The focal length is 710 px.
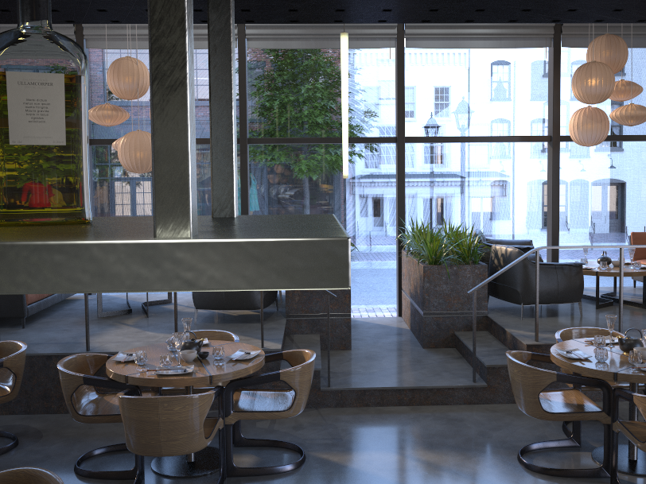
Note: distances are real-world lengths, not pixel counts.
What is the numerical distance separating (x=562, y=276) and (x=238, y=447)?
384 centimetres

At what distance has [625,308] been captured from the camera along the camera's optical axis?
782 cm

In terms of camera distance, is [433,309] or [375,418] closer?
[375,418]

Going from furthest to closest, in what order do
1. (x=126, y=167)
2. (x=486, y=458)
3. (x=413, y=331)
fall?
1. (x=413, y=331)
2. (x=126, y=167)
3. (x=486, y=458)

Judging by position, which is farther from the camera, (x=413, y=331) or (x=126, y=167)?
(x=413, y=331)

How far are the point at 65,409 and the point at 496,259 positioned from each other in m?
4.54

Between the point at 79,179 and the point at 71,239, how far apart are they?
0.22 meters

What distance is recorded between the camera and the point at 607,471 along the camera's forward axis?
468 centimetres

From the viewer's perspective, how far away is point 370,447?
208 inches

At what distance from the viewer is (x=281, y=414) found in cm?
482

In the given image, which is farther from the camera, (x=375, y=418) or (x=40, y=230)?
(x=375, y=418)

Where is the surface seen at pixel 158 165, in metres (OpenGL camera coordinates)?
(-0.13, 0.06, -0.56)

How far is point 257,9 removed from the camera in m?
1.30

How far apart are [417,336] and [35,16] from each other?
7.53m

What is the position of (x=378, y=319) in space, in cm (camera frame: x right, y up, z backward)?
(72, -102, -924)

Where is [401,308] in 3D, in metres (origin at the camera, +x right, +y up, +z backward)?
(1.05, -0.89, -9.42)

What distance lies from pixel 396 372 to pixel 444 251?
1.55 metres

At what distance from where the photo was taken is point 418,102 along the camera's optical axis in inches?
1030

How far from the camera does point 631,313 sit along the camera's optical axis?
7532 mm

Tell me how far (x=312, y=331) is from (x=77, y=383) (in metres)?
3.20

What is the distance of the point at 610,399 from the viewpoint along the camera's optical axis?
4.64 m

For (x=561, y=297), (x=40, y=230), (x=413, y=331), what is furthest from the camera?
(x=413, y=331)

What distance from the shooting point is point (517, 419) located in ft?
19.2
